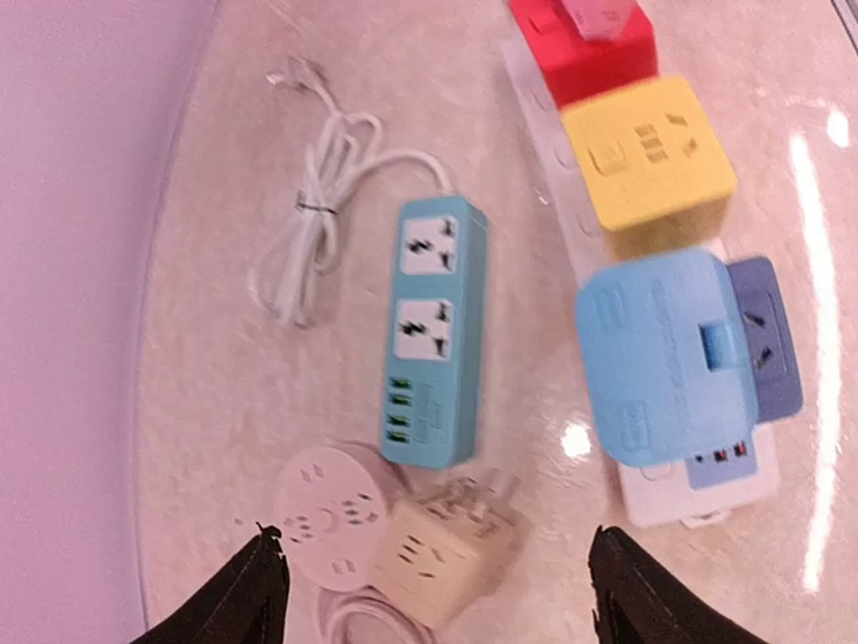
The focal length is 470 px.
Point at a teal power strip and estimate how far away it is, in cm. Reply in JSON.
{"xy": [431, 405], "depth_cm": 26.9}
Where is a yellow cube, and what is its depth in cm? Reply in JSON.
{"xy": [650, 154], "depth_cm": 16.9}
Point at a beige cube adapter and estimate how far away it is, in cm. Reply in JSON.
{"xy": [448, 542], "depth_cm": 22.4}
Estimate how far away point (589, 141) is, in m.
0.182
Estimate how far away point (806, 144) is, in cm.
20.3
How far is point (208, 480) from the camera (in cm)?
41.7
